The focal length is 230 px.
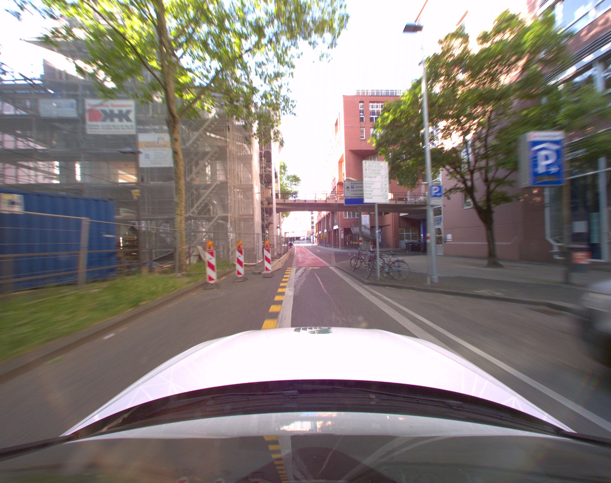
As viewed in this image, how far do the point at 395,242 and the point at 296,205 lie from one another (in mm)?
17324

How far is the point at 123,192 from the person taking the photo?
51.0 feet

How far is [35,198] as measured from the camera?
6.12 m

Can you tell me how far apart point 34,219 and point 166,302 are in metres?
4.23

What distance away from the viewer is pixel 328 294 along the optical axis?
671 cm

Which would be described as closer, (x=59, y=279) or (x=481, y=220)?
(x=59, y=279)

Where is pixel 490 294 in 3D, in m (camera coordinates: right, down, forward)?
(4.73, 1.41, 5.99)

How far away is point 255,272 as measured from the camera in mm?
11139

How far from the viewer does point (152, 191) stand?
15.6 meters

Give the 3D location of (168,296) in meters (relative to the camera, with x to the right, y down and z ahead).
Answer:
(-3.87, 1.52, 6.26)

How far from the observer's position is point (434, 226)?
64.4 ft

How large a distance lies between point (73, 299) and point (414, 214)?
32.1m

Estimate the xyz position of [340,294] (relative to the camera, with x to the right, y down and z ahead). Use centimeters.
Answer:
(92, 159, 676)

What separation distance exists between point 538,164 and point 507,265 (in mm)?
6628

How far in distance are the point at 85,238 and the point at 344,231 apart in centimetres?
3518

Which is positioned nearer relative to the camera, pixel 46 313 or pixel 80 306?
pixel 46 313

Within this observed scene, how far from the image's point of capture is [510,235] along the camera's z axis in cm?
1279

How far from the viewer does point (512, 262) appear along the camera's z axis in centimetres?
1224

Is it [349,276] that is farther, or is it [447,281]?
[349,276]

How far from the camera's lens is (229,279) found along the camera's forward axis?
9.44 meters

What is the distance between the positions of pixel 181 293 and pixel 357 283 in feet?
18.9

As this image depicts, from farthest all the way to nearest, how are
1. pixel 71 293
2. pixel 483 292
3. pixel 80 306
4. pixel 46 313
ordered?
pixel 483 292
pixel 71 293
pixel 80 306
pixel 46 313

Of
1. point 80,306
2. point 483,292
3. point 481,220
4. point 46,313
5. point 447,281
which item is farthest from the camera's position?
point 481,220
